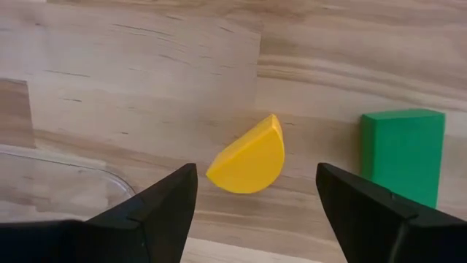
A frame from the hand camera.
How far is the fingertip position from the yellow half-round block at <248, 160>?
9 millimeters
